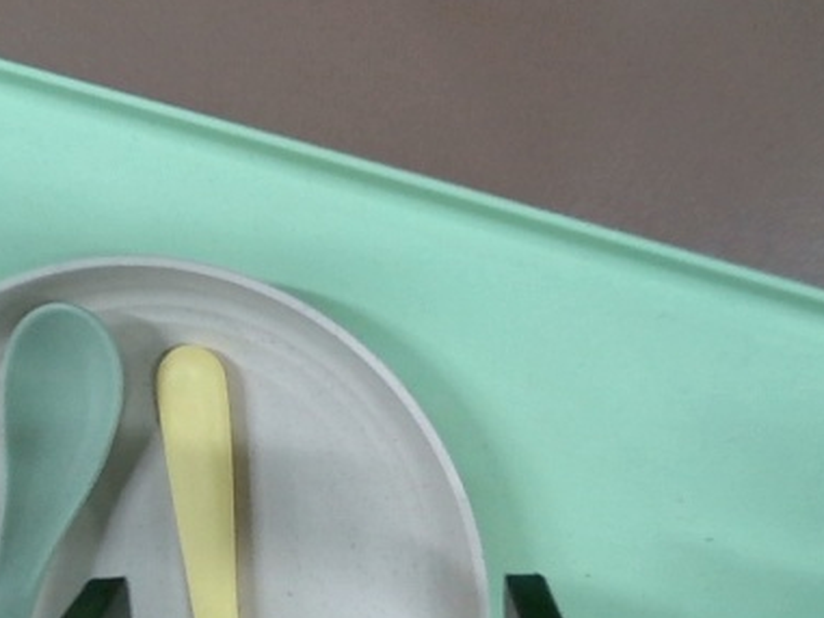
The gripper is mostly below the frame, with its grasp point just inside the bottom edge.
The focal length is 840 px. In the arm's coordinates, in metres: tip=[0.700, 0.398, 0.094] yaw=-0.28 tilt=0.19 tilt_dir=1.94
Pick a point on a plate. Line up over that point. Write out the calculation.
Plate: at (360, 558)
Spot straight below the gripper: (367, 513)
Gap right in the image ≈ -0.003 m
Gap up in the image ≈ -0.013 m
Image right, in the arm's axes = (cos(yaw), sin(yaw)) = (cos(-0.28), sin(-0.28)) = (0.961, -0.276)
Image up, in the arm's axes = (-sin(yaw), cos(yaw)) = (0.276, 0.961)
Move = gap right · image right + gap up · image up = -0.003 · (0.961, -0.276) + (-0.013) · (0.276, 0.961) = (-0.006, -0.012) m
New position = tip + move = (0.700, 0.398) + (-0.006, -0.012) = (0.694, 0.386) m
Distance to move = √((-0.006)² + (-0.012)²) = 0.013 m
Already lined up (within 0.02 m)? 0.013 < 0.02, so yes
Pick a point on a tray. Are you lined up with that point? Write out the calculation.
Tray: at (760, 474)
Spot straight below the gripper: (367, 513)
Gap right in the image ≈ 0.114 m
Gap up in the image ≈ 0.012 m
Image right, in the arm's axes = (cos(yaw), sin(yaw)) = (cos(-0.28), sin(-0.28)) = (0.961, -0.276)
Image up, in the arm's axes = (-sin(yaw), cos(yaw)) = (0.276, 0.961)
Move = gap right · image right + gap up · image up = 0.114 · (0.961, -0.276) + 0.012 · (0.276, 0.961) = (0.113, -0.020) m
New position = tip + move = (0.700, 0.398) + (0.113, -0.020) = (0.813, 0.378) m
Distance to move = √(0.113² + (-0.020)²) = 0.115 m
Lined up (within 0.02 m)? 0.115 ≥ 0.02, so no
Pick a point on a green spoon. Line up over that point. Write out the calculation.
Green spoon: at (61, 377)
Spot straight below the gripper: (367, 513)
Gap right in the image ≈ -0.084 m
Gap up in the image ≈ 0.042 m
Image right, in the arm's axes = (cos(yaw), sin(yaw)) = (cos(-0.28), sin(-0.28)) = (0.961, -0.276)
Image up, in the arm's axes = (-sin(yaw), cos(yaw)) = (0.276, 0.961)
Move = gap right · image right + gap up · image up = -0.084 · (0.961, -0.276) + 0.042 · (0.276, 0.961) = (-0.069, 0.064) m
New position = tip + move = (0.700, 0.398) + (-0.069, 0.064) = (0.631, 0.462) m
Distance to move = √((-0.069)² + 0.064²) = 0.094 m
Already lined up (within 0.02 m)? 0.094 ≥ 0.02, so no
